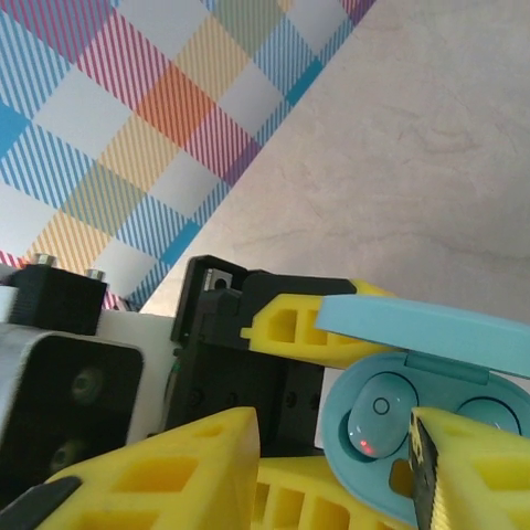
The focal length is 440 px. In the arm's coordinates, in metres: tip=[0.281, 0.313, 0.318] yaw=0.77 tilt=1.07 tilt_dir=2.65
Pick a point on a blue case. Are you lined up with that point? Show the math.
Blue case: pixel (449, 348)
Going straight down, the gripper lands at: (370, 441)
Error right in the image ≈ 0.030 m
Error up in the image ≈ 0.010 m
Image right, in the arm's axes = (cos(yaw), sin(yaw)) = (cos(0.77), sin(0.77)) = (0.718, 0.696)
Image up, in the arm's axes = (-sin(yaw), cos(yaw)) = (-0.696, 0.718)
Move = error right × image right + error up × image up = 0.030 × (0.718, 0.696) + 0.010 × (-0.696, 0.718) = (0.015, 0.028) m
Goal = tip + move = (0.281, 0.313) + (0.015, 0.028) = (0.296, 0.341) m
Distance to move = √(0.015² + 0.028²) = 0.032 m
Lined up (within 0.02 m)? 0.032 ≥ 0.02, so no
